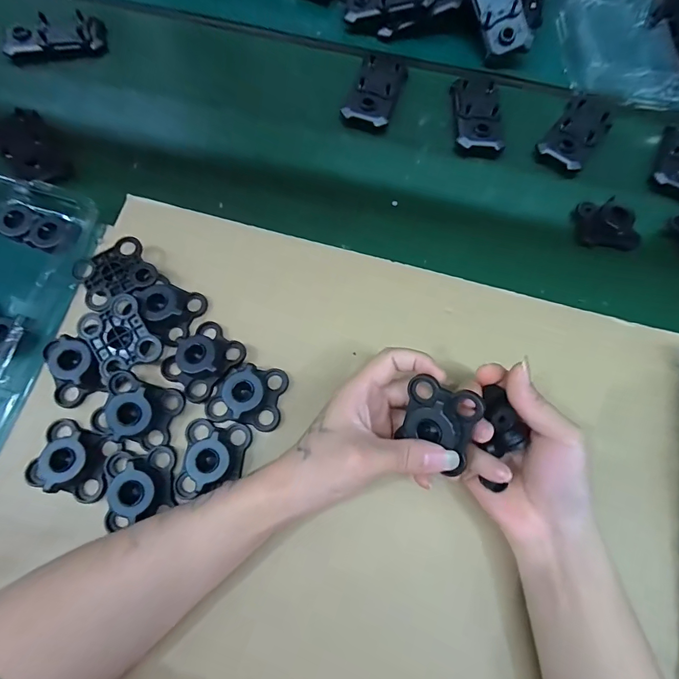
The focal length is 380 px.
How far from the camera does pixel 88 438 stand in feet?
0.979

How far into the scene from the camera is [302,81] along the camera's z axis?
1.522 ft

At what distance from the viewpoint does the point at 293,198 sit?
0.408 m

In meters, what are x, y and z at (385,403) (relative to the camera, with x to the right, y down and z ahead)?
(0.033, 0.046, 0.271)

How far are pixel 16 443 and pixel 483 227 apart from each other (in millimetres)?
463

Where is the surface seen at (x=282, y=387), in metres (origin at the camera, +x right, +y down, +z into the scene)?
(-0.047, 0.040, 0.318)

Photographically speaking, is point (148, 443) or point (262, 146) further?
point (262, 146)

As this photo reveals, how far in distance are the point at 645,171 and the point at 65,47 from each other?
0.669m

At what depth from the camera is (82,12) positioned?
0.463 metres

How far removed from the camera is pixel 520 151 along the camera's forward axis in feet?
1.401

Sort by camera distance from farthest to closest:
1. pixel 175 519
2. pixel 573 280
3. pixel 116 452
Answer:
pixel 573 280 → pixel 116 452 → pixel 175 519

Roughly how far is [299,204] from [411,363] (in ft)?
0.761

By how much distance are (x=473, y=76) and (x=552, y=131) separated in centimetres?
11.5

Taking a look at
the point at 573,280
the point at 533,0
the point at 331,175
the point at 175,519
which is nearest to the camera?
the point at 175,519

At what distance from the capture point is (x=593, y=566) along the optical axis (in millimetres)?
231

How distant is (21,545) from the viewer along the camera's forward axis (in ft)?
0.921

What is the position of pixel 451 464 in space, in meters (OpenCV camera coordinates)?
(0.068, 0.076, 0.229)

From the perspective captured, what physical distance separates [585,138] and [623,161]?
1.99 inches

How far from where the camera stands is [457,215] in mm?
407

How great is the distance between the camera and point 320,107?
0.451m

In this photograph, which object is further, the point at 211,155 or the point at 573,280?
the point at 211,155

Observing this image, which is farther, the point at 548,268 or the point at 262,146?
the point at 262,146

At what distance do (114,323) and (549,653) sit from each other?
1.277 feet
